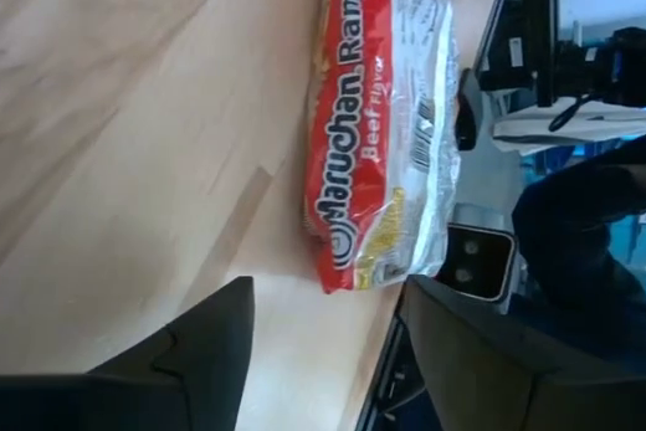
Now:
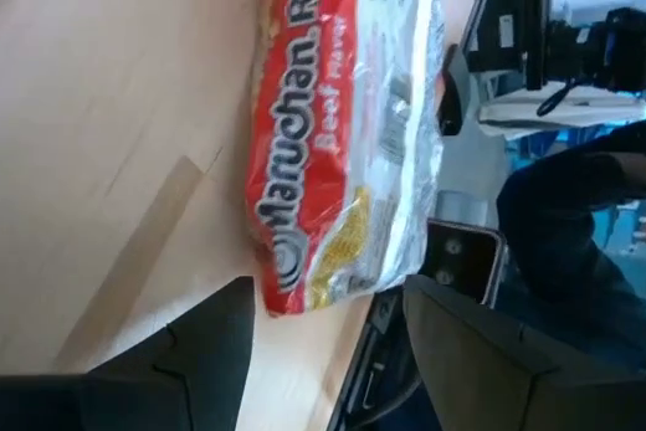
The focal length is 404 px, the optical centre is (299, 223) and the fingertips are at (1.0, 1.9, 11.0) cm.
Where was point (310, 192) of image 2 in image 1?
[357, 192]
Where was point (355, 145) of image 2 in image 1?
[393, 156]
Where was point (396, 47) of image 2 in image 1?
[422, 79]
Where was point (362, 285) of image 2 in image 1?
[395, 273]
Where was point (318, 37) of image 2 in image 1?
[363, 73]
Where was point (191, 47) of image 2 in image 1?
[265, 83]
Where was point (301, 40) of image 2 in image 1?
[348, 75]
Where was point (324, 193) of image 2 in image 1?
[369, 193]
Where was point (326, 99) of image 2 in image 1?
[369, 121]
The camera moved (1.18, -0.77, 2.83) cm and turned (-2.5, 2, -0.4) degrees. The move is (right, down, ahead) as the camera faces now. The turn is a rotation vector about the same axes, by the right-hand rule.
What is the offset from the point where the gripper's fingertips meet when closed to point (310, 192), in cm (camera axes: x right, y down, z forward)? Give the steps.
Same point in image 1: (357, 192)
Lens distortion: small
Corrected for the turn = (357, 192) rotated by (2.5, -2, 0.4) degrees = (343, 175)
Shift in x = 343 - 310 = 33 px
Pixels from centre = 343 - 299 = 44 px
Depth = (focal length * move right - pixels from centre * move ahead) / shift = (404 * 1.18 - 44 * 2.83) / 33 = (476.72 - 124.52) / 33 = 352.2 / 33 = 10.7 cm
Right of the camera = (x - centre x) * depth / focal length = (310 - 299) * 10.7 / 404 = 0.3 cm
Down from the camera = (y - centre y) * depth / focal length = (192 - 223) * 10.7 / 404 = -0.8 cm
Offset = (right, down, depth) - fingertips = (0.3, -0.8, 10.7) - (1.0, 1.9, 11.0) = (-0.7, -2.7, -0.3) cm
If I closed now, would that point be between the fingertips? no
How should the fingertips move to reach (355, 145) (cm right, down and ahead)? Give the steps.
Same point in image 1: (393, 156)
Lens distortion: small
Corrected for the turn = (393, 156) rotated by (2.5, -2, 0.4) degrees = (379, 139)
Shift in x = 379 - 355 = 24 px
Pixels from centre = 379 - 299 = 80 px
Depth = (focal length * move right - pixels from centre * move ahead) / shift = (404 * 1.18 - 80 * 2.83) / 24 = (476.72 - 226.4) / 24 = 250.32 / 24 = 10.4 cm
Right of the camera = (x - centre x) * depth / focal length = (355 - 299) * 10.4 / 404 = 1.4 cm
Down from the camera = (y - centre y) * depth / focal length = (145 - 223) * 10.4 / 404 = -2.0 cm
Offset = (right, down, depth) - fingertips = (1.4, -2.0, 10.4) - (1.0, 1.9, 11.0) = (0.4, -3.9, -0.6) cm
If I closed now, would that point be between the fingertips? no
